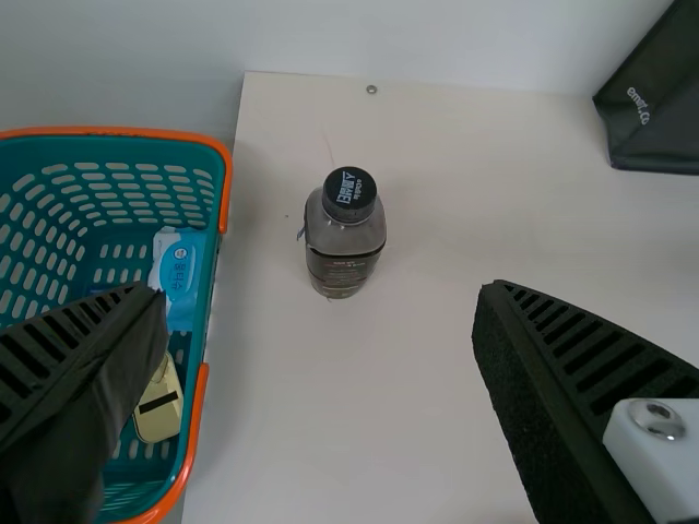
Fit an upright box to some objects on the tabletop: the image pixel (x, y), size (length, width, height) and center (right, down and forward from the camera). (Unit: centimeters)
- clear plastic bottle: [345, 228]; [6.1, 5.6, 16.8]; [-0.7, -1.1, 38.0] cm

